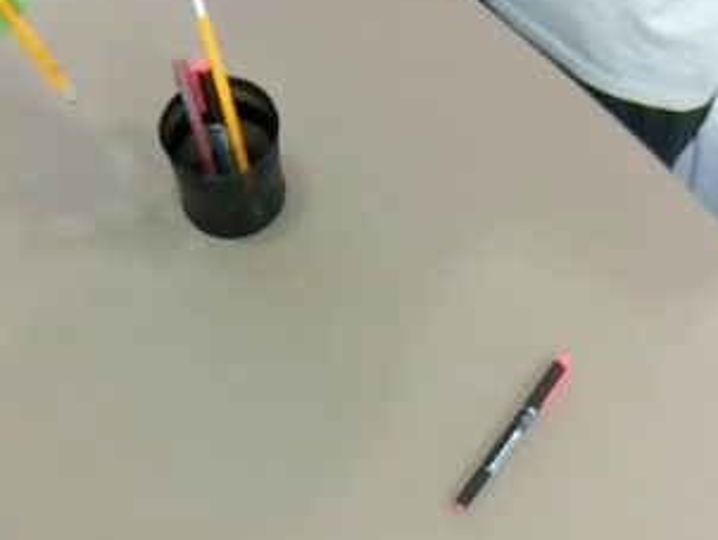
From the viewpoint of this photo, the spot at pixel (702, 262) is 0.661 m away.
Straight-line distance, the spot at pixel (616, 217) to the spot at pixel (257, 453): 0.335 m.
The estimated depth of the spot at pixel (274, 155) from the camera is 0.592 m.
